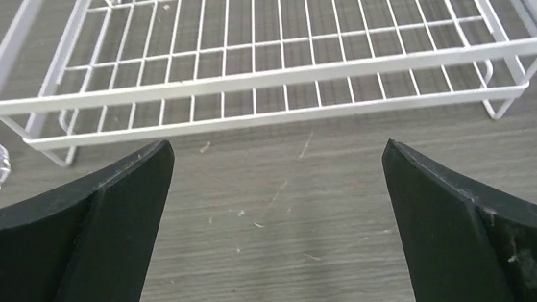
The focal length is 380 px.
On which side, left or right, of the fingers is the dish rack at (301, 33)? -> Right!
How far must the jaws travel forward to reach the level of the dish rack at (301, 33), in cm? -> Close to 24.3 cm.
